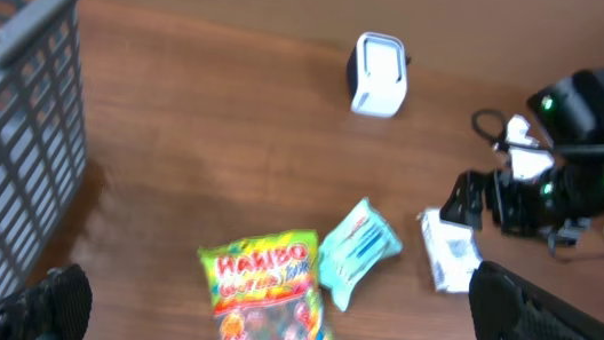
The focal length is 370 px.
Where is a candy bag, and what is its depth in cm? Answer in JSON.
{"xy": [262, 267], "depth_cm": 41.3}
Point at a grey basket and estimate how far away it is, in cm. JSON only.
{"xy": [0, 134], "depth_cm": 23.7}
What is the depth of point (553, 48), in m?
0.746
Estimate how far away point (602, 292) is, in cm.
54.9
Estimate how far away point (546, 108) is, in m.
0.348
